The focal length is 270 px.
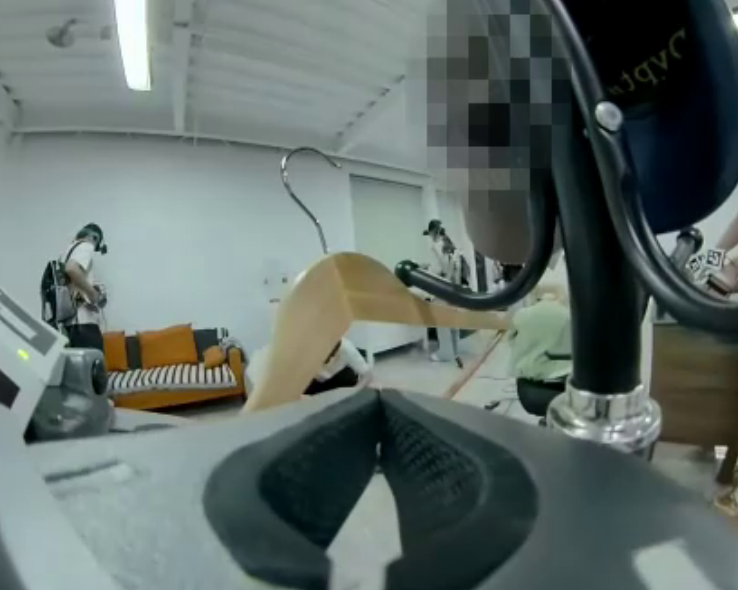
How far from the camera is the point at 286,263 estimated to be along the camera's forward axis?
311.5 centimetres

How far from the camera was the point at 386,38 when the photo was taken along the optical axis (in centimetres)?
164.5

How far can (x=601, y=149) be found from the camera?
0.07 meters

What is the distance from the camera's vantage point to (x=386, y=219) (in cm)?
393.7

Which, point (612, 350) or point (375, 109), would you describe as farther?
point (375, 109)

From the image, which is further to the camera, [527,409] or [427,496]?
[527,409]

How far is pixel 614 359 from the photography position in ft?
0.30

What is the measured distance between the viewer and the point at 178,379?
2.06 m

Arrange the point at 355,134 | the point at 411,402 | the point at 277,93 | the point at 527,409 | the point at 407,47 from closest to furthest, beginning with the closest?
the point at 411,402 < the point at 527,409 < the point at 407,47 < the point at 277,93 < the point at 355,134

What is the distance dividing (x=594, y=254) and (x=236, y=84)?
118.73 inches

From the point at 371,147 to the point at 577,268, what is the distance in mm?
3905

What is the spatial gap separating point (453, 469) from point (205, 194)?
131.72 inches

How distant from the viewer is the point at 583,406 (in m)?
0.10

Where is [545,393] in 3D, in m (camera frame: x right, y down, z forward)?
(0.818, 0.486, 1.137)

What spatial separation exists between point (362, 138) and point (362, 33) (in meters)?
1.38

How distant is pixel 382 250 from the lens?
388.5cm

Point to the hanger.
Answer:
(326, 301)

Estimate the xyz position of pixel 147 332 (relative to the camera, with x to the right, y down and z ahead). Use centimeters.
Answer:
(-208.4, 40.9, 221.7)
